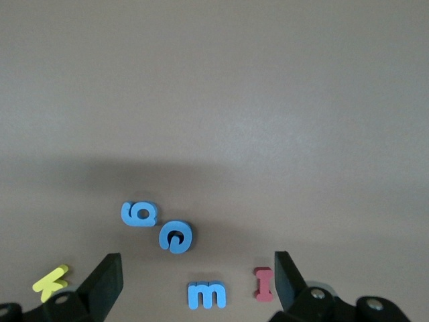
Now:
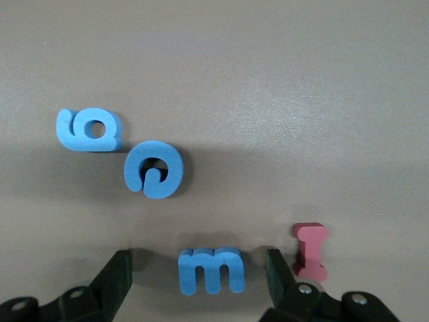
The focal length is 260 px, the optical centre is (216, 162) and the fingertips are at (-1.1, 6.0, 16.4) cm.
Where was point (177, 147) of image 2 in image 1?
[189, 224]
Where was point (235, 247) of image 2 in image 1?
[220, 281]
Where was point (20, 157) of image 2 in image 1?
[99, 230]
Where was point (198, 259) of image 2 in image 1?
[199, 288]
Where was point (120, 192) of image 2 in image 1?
[156, 250]
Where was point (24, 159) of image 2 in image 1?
[101, 231]
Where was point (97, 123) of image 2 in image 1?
[144, 211]
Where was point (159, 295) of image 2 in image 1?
[175, 309]
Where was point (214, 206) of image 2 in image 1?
[209, 257]
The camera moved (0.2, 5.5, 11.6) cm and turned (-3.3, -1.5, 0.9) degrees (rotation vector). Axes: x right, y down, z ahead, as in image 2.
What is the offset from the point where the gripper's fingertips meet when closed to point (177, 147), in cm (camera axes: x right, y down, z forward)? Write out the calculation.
Same point in image 1: (189, 224)
Lens distortion: small
Corrected for the turn = (189, 224) rotated by (3.3, 1.5, -0.9) degrees = (197, 209)
Shift in y = 209 - 147 = 62 px
Pixels from centre = 209 - 162 = 47 px
Depth = (focal length · move down - pixels from centre · move ahead) / shift = (260 · 5.5 - 47 · 11.6) / 62 = (1430 - 545.2) / 62 = 884.8 / 62 = 14.3 cm
Right of the camera = (x - centre x) · depth / focal length = (177 - 216) · 14.3 / 260 = -2.1 cm
Down from the camera = (y - centre y) · depth / focal length = (147 - 162) · 14.3 / 260 = -0.8 cm
From the fingertips = (right, down, depth) - fingertips = (-2.1, -0.8, 14.3) - (-1.1, 6.0, 16.4) = (-1.0, -6.8, -2.1) cm
Between the fingers? no
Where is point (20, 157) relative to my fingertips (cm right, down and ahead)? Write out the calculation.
Same point in image 1: (99, 230)
Lens distortion: small
Corrected for the turn = (99, 230) rotated by (3.3, 1.5, -0.9) degrees = (110, 215)
Shift in x = 110 - 20 = 90 px
Pixels from centre = 110 - 216 = -106 px
Depth = (focal length · move right - pixels from centre · move ahead) / shift = (260 · 0.2 - (-106) · 11.6) / 90 = (52 - (-1229.6)) / 90 = 1281.6 / 90 = 14.2 cm
Right of the camera = (x - centre x) · depth / focal length = (20 - 216) · 14.2 / 260 = -10.7 cm
Down from the camera = (y - centre y) · depth / focal length = (157 - 162) · 14.2 / 260 = -0.3 cm
From the fingertips = (right, down, depth) - fingertips = (-10.7, -0.3, 14.2) - (-1.1, 6.0, 16.4) = (-9.6, -6.3, -2.2) cm
Between the fingers? no
